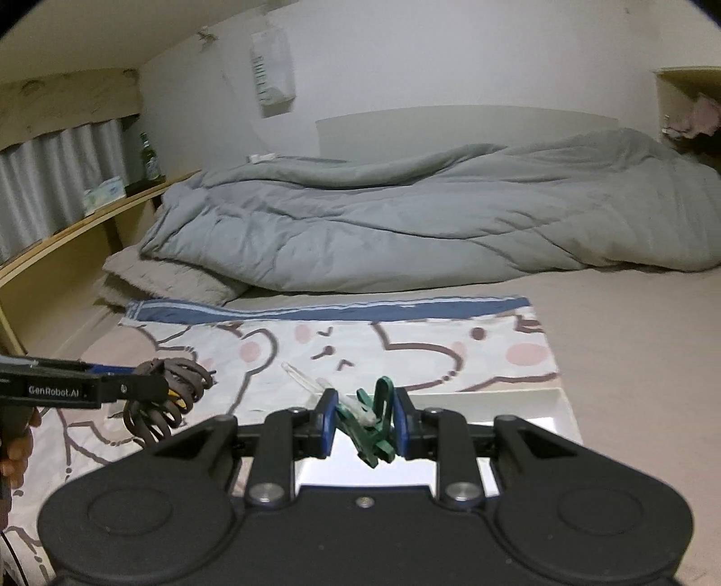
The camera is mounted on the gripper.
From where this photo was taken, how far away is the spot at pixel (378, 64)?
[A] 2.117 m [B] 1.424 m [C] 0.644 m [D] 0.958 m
D
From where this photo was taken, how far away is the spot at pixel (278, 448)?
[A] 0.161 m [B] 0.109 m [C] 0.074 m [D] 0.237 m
C
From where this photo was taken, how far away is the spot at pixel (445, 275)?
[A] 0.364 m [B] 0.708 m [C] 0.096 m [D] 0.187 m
B
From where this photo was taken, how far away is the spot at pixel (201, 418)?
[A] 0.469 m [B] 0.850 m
A
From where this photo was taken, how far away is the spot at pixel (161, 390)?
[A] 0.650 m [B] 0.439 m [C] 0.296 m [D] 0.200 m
D
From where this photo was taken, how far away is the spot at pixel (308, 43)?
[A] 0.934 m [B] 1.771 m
A
